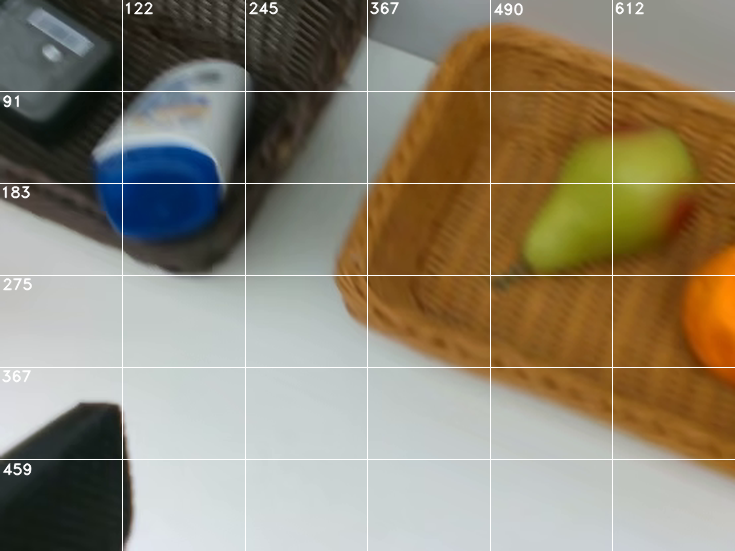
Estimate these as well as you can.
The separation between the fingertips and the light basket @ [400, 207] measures 27.8 cm.
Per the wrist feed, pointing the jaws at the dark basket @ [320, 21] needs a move up.
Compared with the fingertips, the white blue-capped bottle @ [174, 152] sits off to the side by 10.9 cm to the left.
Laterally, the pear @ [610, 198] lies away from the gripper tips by 8.7 cm to the right.
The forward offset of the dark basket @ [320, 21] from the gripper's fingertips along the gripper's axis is 34.1 cm.
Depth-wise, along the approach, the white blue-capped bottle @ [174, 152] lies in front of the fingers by 22.7 cm.
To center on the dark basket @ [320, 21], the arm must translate left.
